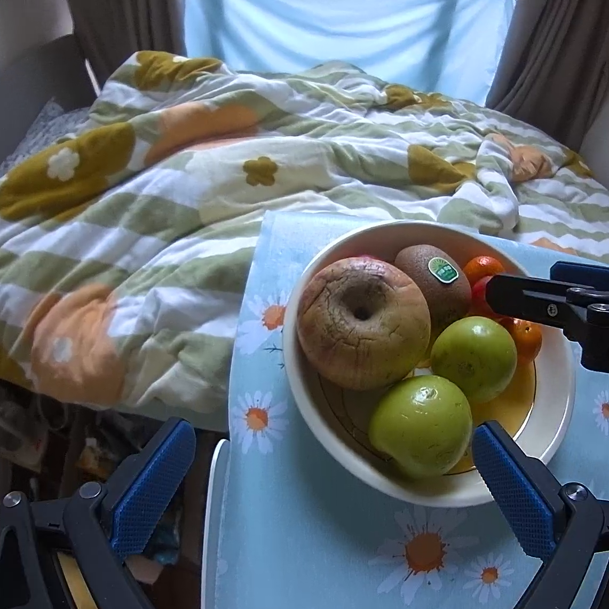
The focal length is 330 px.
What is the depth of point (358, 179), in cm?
60.1
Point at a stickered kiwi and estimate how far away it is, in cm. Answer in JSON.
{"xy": [436, 282], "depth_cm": 20.0}
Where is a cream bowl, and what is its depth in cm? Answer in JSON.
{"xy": [444, 493], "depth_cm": 14.4}
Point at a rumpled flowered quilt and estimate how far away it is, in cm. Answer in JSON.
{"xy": [176, 187], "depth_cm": 49.3}
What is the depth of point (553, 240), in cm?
55.6
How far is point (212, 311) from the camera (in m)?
0.402
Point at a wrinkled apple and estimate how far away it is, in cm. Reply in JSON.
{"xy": [364, 323], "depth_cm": 15.8}
